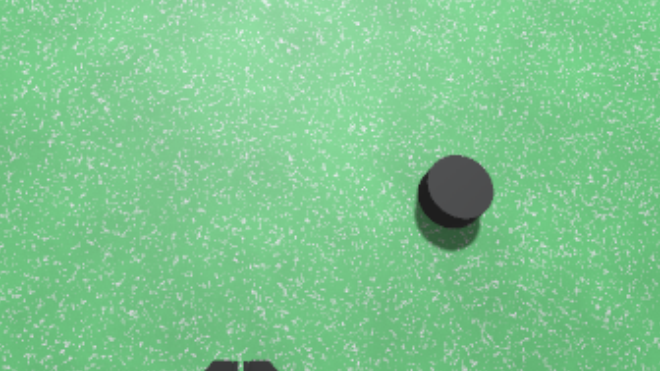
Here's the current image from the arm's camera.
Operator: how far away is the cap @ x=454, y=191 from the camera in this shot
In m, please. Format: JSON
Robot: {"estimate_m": 0.381}
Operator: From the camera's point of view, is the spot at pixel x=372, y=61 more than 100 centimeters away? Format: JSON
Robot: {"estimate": false}
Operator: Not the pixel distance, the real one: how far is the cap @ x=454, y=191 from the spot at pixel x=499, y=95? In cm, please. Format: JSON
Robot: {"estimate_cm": 7.1}
